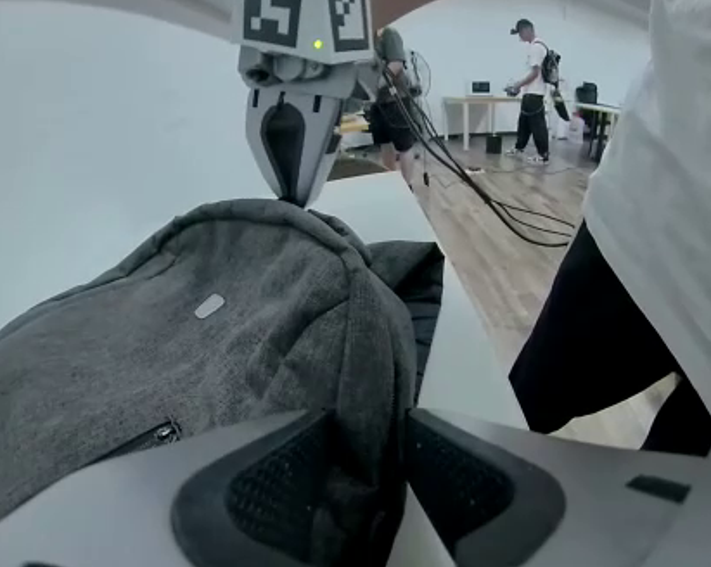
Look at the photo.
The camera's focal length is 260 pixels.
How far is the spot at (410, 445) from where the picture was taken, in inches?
about 3 in
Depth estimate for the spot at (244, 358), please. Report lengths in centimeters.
about 12 cm
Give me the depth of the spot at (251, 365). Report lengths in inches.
about 5 in
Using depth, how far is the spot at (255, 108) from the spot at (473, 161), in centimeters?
about 334 cm
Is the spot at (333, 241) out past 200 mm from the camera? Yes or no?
no
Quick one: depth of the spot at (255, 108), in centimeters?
about 19 cm
